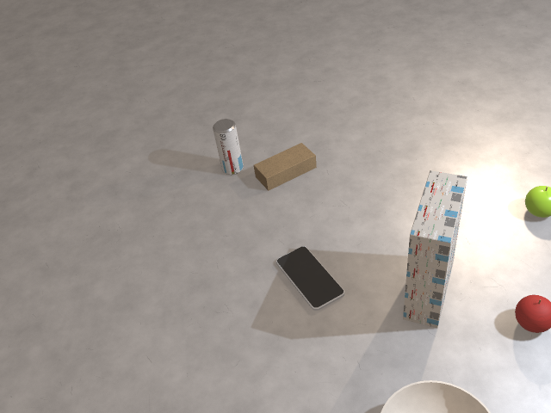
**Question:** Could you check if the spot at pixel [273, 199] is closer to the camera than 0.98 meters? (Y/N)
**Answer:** N.

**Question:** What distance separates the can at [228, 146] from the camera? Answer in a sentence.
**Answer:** The camera is 1.34 meters from the can at [228, 146].

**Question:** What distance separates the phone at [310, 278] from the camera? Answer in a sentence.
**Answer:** The phone at [310, 278] sits about 1.15 meters away.

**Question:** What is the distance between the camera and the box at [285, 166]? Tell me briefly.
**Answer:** Close to 1.35 meters.

